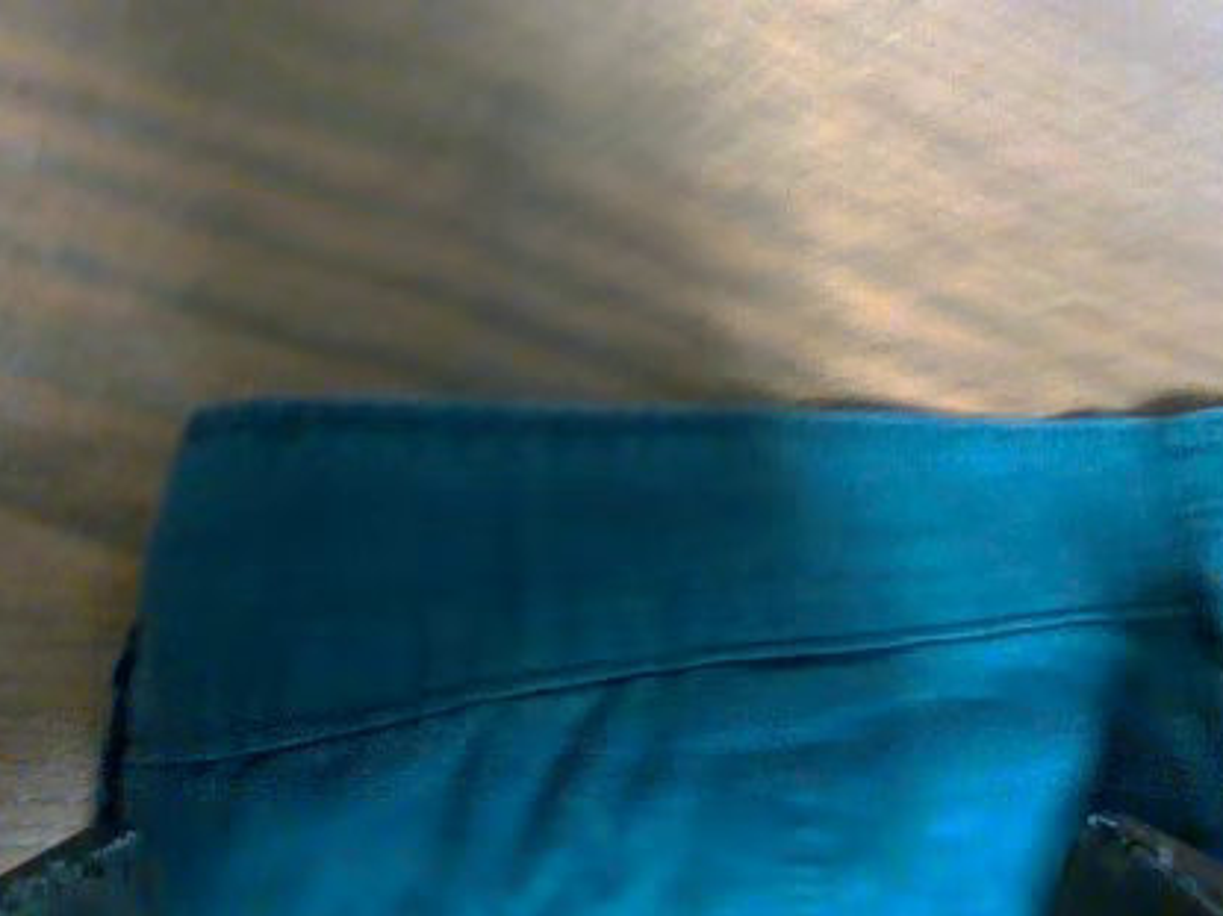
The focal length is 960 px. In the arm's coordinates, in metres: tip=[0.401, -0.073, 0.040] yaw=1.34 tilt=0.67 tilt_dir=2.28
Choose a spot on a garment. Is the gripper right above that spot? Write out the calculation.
Garment: at (643, 705)
Going straight down, the gripper lands at: (473, 788)
Gap right in the image ~ 0.027 m
Gap up in the image ~ 0.012 m
Image right, in the arm's axes = (cos(yaw), sin(yaw)) = (cos(1.34), sin(1.34)) = (0.229, 0.973)
Image up, in the arm's axes = (-sin(yaw), cos(yaw)) = (-0.973, 0.229)
Move = gap right * image right + gap up * image up = 0.027 * (0.229, 0.973) + 0.012 * (-0.973, 0.229) = (-0.005, 0.029) m
Target = tip + move = (0.401, -0.073) + (-0.005, 0.029) = (0.396, -0.044) m
Length of the move = sqrt((-0.005)**2 + 0.029**2) = 0.029 m
Lined up (within 0.02 m)? 0.029 >= 0.02, so no
